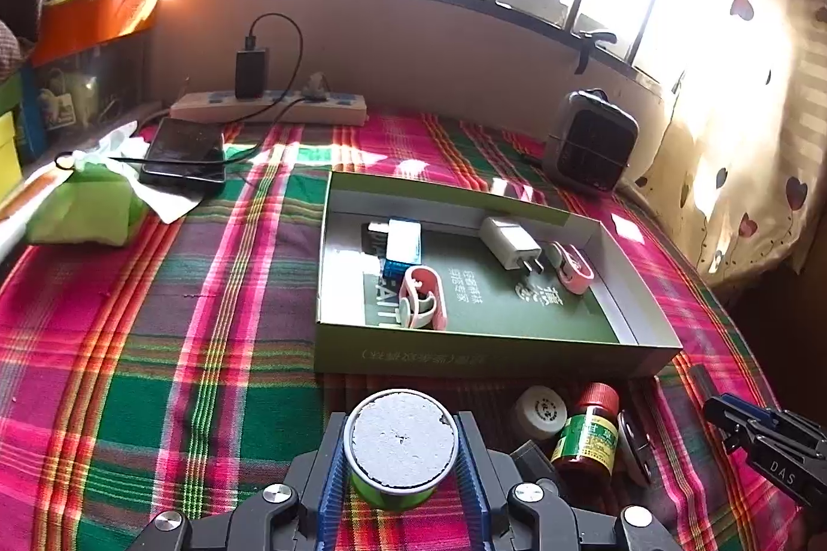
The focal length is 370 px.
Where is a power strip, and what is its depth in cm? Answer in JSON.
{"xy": [271, 107], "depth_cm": 36.9}
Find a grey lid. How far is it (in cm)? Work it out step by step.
Location: (401, 442)
Opposite edges: (353, 410), (440, 483)
Apparent span = sqrt((440 - 353)^2 + (483 - 410)^2) = 114 px
True span: about 3.3 cm
Depth = focal length * true span / apparent span = 370 * 3.3 / 114 = 10.7 cm
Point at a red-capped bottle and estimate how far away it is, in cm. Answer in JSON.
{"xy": [588, 436], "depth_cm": 14.8}
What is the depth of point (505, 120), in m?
0.54
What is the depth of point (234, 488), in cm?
13.2
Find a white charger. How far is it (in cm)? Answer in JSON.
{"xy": [510, 244], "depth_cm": 25.3}
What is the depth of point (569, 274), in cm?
26.4
